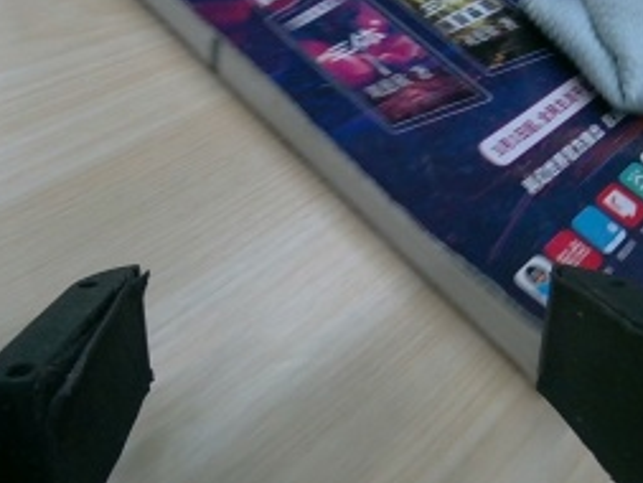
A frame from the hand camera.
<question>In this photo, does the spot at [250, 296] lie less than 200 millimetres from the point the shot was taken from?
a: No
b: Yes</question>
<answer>b: Yes</answer>
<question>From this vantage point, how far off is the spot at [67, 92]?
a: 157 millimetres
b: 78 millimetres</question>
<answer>a: 157 millimetres</answer>
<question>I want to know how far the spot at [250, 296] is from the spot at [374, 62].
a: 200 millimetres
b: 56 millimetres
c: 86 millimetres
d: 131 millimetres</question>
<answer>c: 86 millimetres</answer>
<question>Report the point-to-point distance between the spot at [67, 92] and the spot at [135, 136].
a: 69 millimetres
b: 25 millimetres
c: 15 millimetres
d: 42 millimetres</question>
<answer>b: 25 millimetres</answer>
